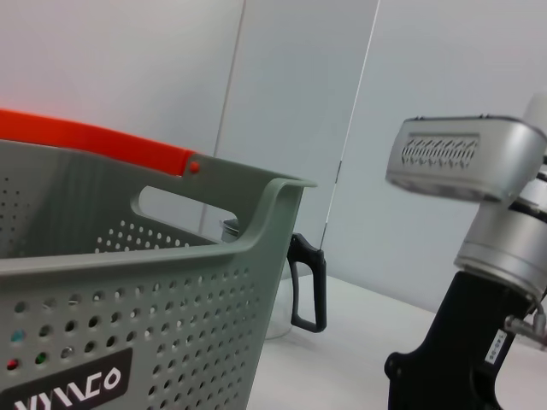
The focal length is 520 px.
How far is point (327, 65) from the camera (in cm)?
80.8
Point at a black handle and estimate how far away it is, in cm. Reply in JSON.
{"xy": [302, 252], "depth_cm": 56.7}
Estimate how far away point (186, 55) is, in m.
0.552
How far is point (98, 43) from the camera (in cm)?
46.4
